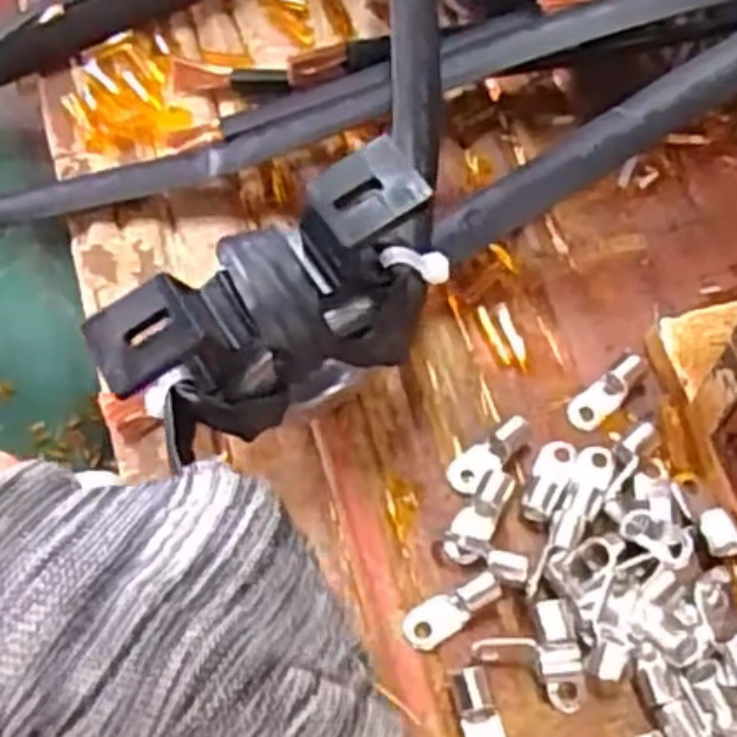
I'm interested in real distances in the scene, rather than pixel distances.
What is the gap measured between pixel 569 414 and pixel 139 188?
0.182 meters

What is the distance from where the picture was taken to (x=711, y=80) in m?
0.333

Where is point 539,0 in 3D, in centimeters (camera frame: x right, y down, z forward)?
(6.4, -13.6, 37.2)

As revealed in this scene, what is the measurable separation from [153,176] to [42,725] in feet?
0.759

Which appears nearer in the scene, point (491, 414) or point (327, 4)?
point (491, 414)

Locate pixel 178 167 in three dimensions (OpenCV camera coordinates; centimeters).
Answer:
(-7.2, -7.6, 37.8)

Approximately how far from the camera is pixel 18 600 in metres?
0.217

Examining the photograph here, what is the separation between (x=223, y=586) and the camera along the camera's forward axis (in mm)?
213

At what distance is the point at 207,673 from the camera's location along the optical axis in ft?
0.645

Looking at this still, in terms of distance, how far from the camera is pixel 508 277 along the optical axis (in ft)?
1.217

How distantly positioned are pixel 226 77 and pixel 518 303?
0.152 m

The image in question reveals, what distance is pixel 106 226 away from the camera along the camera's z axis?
1.251ft

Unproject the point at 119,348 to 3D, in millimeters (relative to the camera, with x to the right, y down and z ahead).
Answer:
(-66, -5, 264)

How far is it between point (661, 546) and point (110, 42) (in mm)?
297

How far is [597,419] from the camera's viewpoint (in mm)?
343

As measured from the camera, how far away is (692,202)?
391mm

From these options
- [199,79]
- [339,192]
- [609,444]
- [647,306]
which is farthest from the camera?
[199,79]

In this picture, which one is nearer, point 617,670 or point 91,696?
point 91,696

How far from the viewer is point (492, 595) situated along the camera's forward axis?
303mm

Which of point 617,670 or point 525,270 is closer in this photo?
point 617,670

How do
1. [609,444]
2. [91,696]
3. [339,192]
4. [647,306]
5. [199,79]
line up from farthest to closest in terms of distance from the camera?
[199,79]
[647,306]
[609,444]
[339,192]
[91,696]

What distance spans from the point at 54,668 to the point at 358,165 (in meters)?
0.151

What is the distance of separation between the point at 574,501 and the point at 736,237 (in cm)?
13.7
